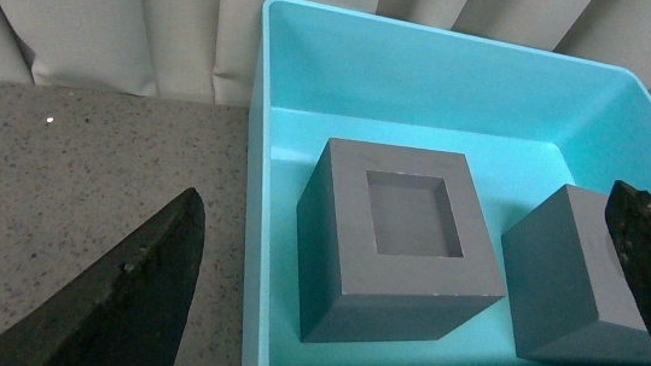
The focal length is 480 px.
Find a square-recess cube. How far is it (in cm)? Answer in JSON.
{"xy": [397, 265], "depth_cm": 23.4}
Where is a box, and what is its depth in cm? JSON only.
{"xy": [540, 122], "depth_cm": 44.6}
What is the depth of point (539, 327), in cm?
30.0
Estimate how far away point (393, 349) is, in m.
0.29
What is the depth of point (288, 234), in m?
0.32
